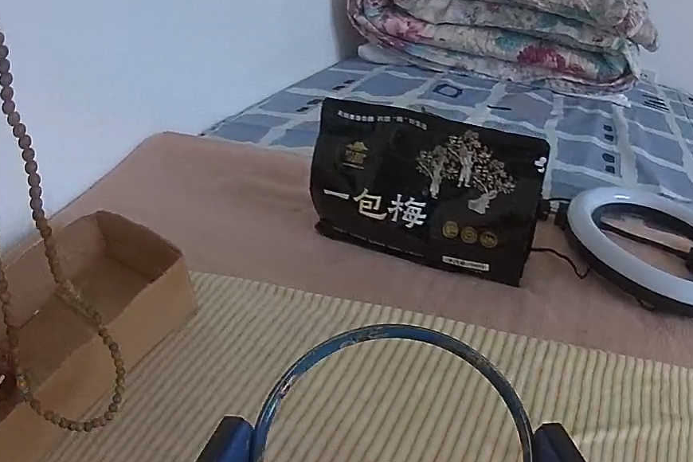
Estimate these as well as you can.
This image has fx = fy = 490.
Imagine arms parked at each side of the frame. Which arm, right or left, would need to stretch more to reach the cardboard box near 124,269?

Right

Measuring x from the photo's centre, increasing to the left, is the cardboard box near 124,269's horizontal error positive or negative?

Positive

